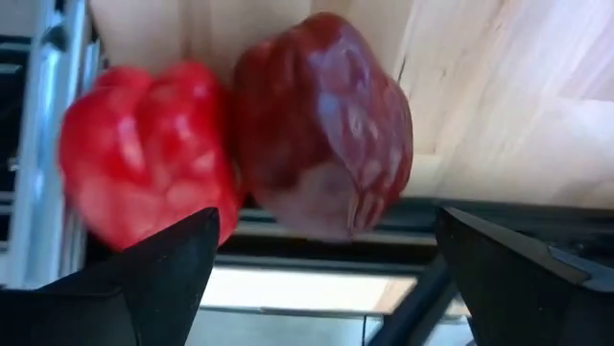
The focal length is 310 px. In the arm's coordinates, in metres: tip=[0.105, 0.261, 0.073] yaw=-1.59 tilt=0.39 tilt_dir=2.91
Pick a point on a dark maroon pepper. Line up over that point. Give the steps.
Dark maroon pepper: at (325, 125)
Spot straight below the gripper: (338, 200)
Gap right in the picture ≈ -0.007 m
Gap up in the picture ≈ 0.028 m
Picture right, in the arm's axes = (cos(yaw), sin(yaw)) = (cos(-1.59), sin(-1.59)) = (-0.019, -1.000)
Picture up, in the arm's axes = (-sin(yaw), cos(yaw)) = (1.000, -0.019)
Move = gap right · picture right + gap up · picture up = -0.007 · (-0.019, -1.000) + 0.028 · (1.000, -0.019) = (0.028, 0.006) m
New position = tip + move = (0.105, 0.261) + (0.028, 0.006) = (0.133, 0.267) m
Distance to move = √(0.028² + 0.006²) = 0.029 m
Lined up before the move (within 0.02 m)? 0.029 ≥ 0.02, so no
